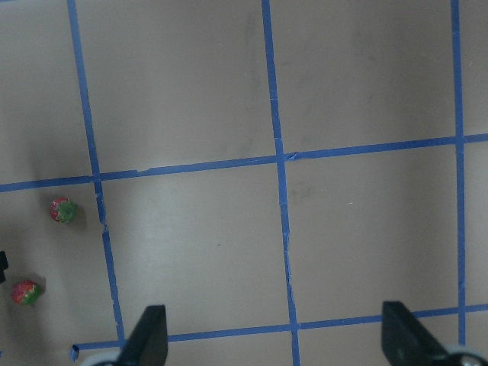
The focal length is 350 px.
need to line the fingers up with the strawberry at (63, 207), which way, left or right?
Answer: For the strawberry at (63, 207), it's left.
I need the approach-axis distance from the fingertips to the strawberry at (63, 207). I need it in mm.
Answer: That'd be 288 millimetres.
